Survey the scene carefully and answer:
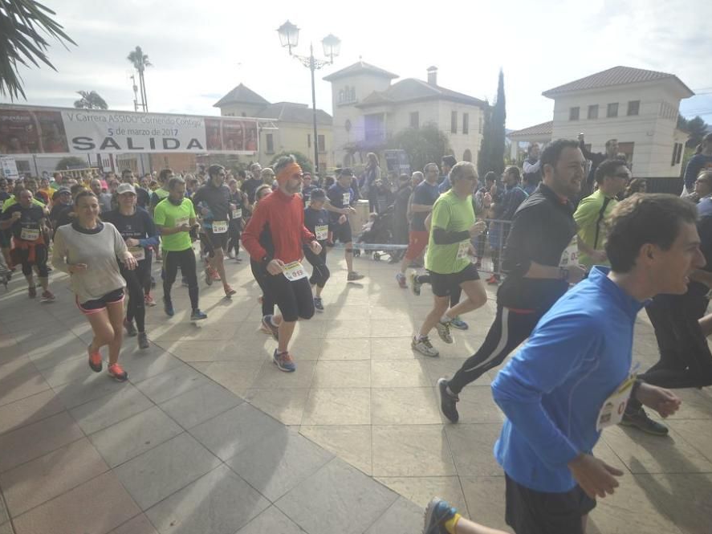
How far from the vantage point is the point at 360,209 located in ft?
42.4

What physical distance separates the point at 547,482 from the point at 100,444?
11.0ft

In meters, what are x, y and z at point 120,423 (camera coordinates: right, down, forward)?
(-2.07, 1.38, 3.49)

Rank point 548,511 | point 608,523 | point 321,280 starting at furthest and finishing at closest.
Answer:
1. point 321,280
2. point 608,523
3. point 548,511

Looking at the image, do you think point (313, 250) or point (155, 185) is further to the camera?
point (155, 185)

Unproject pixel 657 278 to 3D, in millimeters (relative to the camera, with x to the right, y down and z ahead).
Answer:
(1050, 39, 1401)

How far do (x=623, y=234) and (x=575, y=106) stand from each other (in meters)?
44.9

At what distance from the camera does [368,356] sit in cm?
464

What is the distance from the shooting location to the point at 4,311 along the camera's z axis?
22.1 ft

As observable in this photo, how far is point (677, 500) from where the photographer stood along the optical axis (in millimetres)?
2520

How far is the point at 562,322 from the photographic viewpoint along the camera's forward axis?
4.38 ft

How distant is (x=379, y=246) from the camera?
951 centimetres

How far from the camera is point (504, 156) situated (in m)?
41.3

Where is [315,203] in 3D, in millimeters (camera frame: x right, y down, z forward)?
(-669, -1053, 6595)

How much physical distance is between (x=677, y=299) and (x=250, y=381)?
377 centimetres

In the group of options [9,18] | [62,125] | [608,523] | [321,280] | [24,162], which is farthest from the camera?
[24,162]

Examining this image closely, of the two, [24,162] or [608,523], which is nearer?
[608,523]

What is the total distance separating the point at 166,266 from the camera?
5.75 metres

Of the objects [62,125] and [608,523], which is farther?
[62,125]

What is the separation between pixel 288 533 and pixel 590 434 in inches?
69.6

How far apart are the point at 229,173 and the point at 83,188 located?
313 inches

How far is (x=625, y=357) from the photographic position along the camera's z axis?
1.45 meters

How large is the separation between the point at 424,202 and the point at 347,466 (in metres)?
4.85
